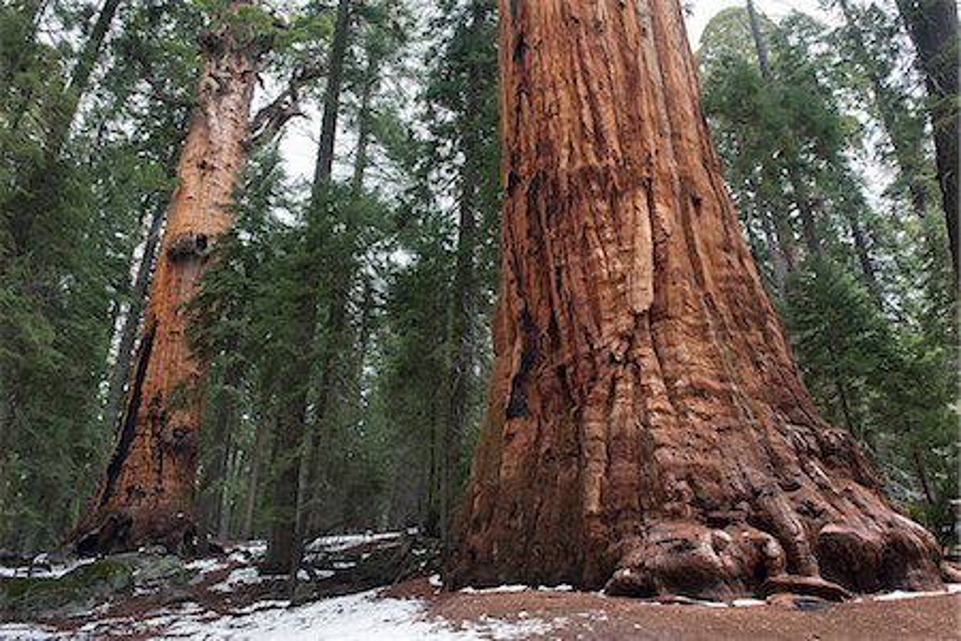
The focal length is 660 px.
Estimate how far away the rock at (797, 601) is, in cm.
353.7
